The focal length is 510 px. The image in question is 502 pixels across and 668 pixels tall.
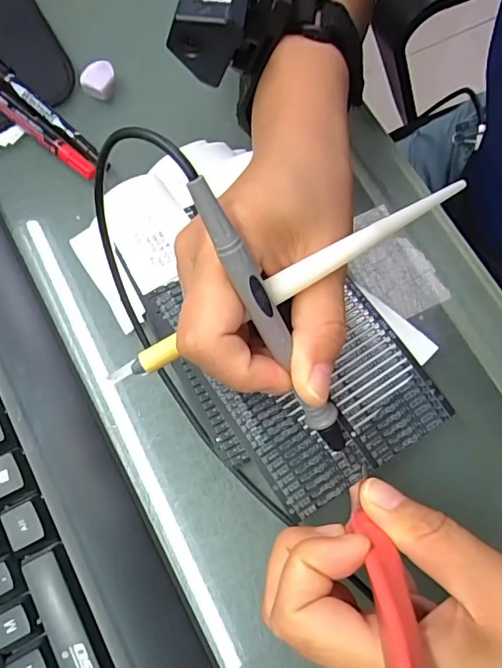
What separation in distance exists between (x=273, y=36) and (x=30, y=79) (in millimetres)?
173

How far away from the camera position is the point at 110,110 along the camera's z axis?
1.085 ft

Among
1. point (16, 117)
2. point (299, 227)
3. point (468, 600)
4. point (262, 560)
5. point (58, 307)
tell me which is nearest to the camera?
point (468, 600)

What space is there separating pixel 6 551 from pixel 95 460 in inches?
2.19

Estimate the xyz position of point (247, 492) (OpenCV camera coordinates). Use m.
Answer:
(-0.002, 0.079, 0.247)

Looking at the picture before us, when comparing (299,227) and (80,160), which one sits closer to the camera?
(299,227)

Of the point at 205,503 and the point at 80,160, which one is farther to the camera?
the point at 80,160

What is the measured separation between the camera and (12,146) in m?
0.322

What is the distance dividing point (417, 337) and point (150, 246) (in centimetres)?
14.1

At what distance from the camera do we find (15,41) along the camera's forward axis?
1.110ft

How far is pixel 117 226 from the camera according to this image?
26.4 centimetres

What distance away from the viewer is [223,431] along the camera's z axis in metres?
0.239

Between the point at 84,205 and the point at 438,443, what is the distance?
0.776 feet

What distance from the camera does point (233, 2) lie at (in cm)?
23.1

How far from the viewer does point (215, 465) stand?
0.252 meters

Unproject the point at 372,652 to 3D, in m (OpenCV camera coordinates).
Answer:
(0.036, 0.096, 0.149)

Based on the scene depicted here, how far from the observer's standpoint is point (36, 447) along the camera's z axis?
23.7cm

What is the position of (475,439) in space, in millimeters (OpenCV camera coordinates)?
(110, 53, 254)

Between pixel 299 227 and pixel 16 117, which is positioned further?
pixel 16 117

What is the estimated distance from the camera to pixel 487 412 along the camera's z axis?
25.9 centimetres

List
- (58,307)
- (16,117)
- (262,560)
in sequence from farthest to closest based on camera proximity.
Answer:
(16,117)
(58,307)
(262,560)

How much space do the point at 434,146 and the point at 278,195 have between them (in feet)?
1.369

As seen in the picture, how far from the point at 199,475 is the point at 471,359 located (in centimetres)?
15.2
